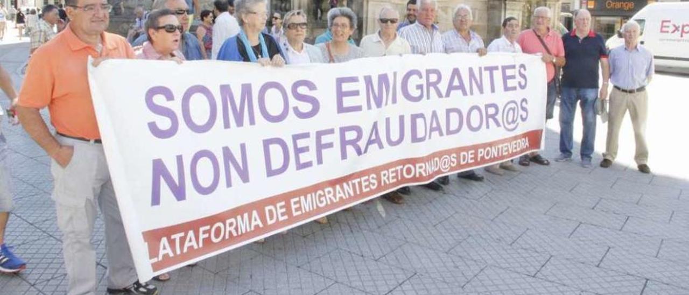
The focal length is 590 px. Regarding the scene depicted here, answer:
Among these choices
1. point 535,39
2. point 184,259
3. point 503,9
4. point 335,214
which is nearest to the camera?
point 184,259

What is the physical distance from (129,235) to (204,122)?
2.48 ft

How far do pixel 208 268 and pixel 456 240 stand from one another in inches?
70.3

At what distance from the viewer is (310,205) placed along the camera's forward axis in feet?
13.3

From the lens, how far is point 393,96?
15.7 ft

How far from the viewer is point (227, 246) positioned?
138 inches

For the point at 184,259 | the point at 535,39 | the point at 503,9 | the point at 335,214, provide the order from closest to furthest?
the point at 184,259 < the point at 335,214 < the point at 535,39 < the point at 503,9

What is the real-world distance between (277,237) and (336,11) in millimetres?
2005

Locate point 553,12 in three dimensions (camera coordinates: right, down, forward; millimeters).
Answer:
(6111, -3966, 17391)

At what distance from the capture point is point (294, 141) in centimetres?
392

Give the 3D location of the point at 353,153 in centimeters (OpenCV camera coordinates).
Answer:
(7, 5, 441)

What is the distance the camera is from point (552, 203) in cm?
535

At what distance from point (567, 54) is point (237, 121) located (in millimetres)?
4561

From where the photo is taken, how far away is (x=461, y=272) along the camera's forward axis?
380 centimetres

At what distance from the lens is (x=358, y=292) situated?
138 inches

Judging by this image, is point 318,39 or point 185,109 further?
point 318,39

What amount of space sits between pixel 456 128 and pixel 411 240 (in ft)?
4.75

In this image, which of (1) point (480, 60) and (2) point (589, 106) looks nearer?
(1) point (480, 60)

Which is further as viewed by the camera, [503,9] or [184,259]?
[503,9]

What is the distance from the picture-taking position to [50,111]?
9.54ft

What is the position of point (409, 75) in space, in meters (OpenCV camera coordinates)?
(0.54, -0.60, 4.93)

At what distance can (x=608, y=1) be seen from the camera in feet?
93.9

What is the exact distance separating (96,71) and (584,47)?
5399 mm
